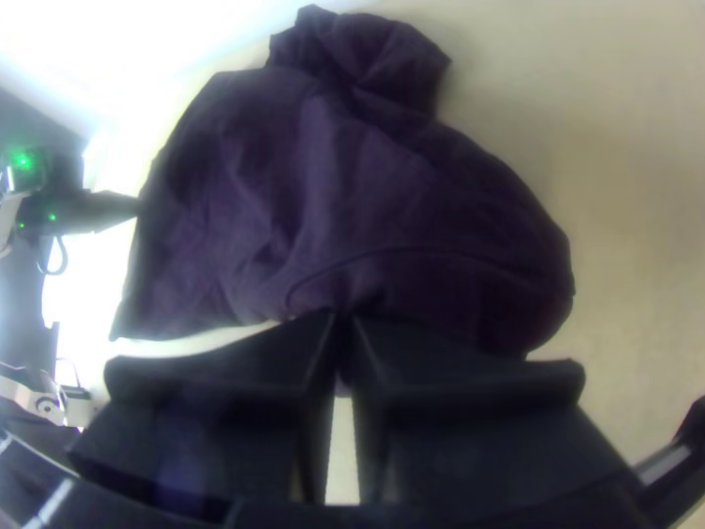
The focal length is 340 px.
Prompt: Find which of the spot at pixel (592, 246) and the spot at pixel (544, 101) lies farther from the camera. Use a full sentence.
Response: From the camera's viewpoint, the farther of the spot at pixel (592, 246) and the spot at pixel (544, 101) is the spot at pixel (544, 101).

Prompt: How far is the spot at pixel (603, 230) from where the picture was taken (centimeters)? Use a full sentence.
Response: The estimated depth of the spot at pixel (603, 230) from the camera is 19.0 cm.

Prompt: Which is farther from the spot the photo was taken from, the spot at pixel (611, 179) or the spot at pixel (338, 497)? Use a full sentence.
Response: Ranking the spot at pixel (611, 179) and the spot at pixel (338, 497) by depth, the farther comes out as the spot at pixel (338, 497).

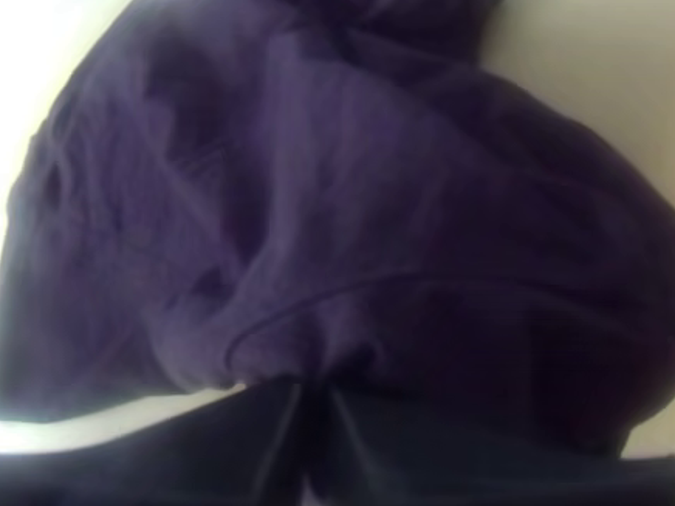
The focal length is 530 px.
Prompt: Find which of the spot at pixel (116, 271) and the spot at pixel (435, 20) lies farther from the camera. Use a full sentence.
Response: From the camera's viewpoint, the farther of the spot at pixel (116, 271) and the spot at pixel (435, 20) is the spot at pixel (116, 271).

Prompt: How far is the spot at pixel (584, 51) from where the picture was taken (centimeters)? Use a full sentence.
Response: The estimated depth of the spot at pixel (584, 51) from the camera is 25.7 cm.

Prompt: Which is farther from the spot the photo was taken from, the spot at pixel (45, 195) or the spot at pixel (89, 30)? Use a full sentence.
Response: Ranking the spot at pixel (45, 195) and the spot at pixel (89, 30) by depth, the farther comes out as the spot at pixel (89, 30).

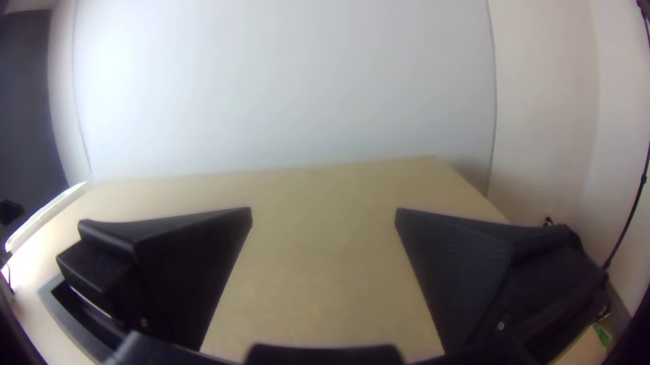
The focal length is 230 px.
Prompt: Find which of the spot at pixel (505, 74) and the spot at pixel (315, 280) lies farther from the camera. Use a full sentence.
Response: From the camera's viewpoint, the farther of the spot at pixel (505, 74) and the spot at pixel (315, 280) is the spot at pixel (505, 74).

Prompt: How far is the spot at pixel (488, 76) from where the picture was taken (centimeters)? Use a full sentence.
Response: The estimated depth of the spot at pixel (488, 76) from the camera is 60.3 cm.

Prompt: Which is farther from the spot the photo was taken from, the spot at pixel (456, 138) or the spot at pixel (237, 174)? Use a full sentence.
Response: Ranking the spot at pixel (456, 138) and the spot at pixel (237, 174) by depth, the farther comes out as the spot at pixel (456, 138).

